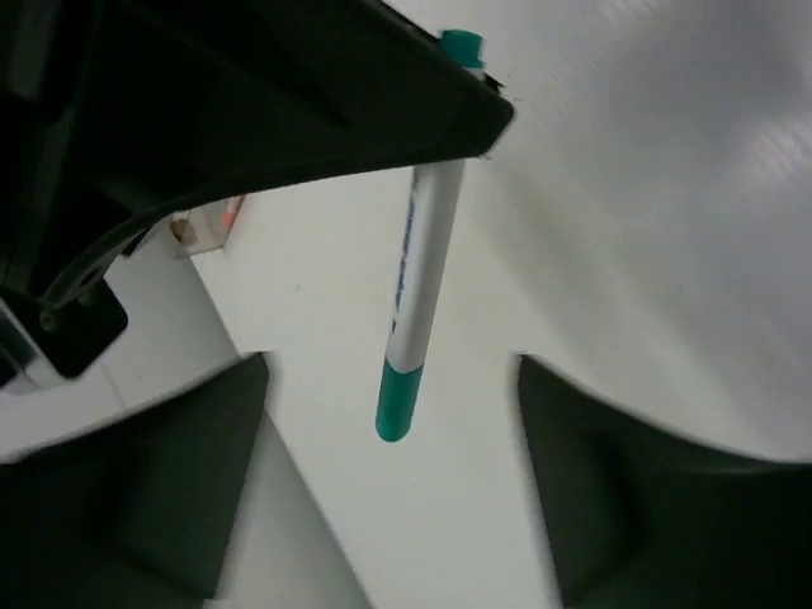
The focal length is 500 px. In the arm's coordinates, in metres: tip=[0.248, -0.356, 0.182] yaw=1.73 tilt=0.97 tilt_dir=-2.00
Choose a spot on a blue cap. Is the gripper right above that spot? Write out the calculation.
Blue cap: at (461, 45)
Going straight down, the gripper lands at: (402, 361)
Gap right in the picture: about 0.021 m
Gap up in the picture: about 0.085 m
Picture right, in the arm's axes = (cos(yaw), sin(yaw)) = (cos(1.73), sin(1.73)) = (-0.159, 0.987)
Picture up, in the arm's axes = (-sin(yaw), cos(yaw)) = (-0.987, -0.159)
Move = gap right * picture right + gap up * picture up = 0.021 * (-0.159, 0.987) + 0.085 * (-0.987, -0.159) = (-0.087, 0.007) m
Goal = tip + move = (0.248, -0.356) + (-0.087, 0.007) = (0.161, -0.349) m
Distance to move = sqrt((-0.087)^2 + 0.007^2) = 0.087 m
Lined up (within 0.02 m)? 0.087 >= 0.02, so no
